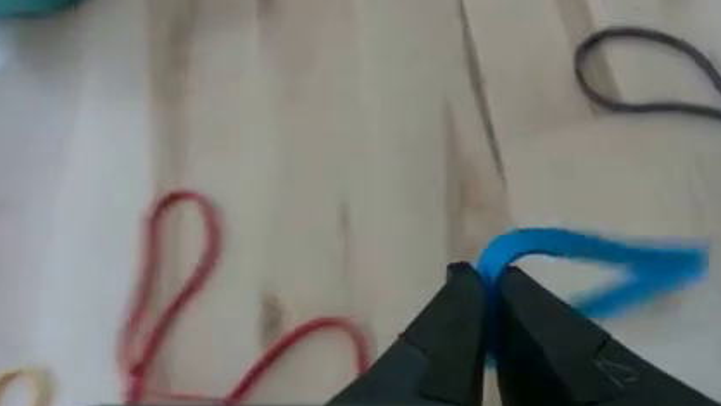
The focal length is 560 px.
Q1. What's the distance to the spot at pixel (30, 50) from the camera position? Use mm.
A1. It's 290mm away.

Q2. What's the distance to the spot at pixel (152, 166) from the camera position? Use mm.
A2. It's 233mm away.

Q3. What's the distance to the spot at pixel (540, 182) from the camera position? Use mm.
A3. It's 173mm away.

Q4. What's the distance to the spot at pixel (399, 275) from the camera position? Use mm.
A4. It's 179mm away.

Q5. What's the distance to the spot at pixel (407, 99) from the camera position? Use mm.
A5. It's 204mm away.

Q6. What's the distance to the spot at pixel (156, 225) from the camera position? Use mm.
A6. It's 221mm away.

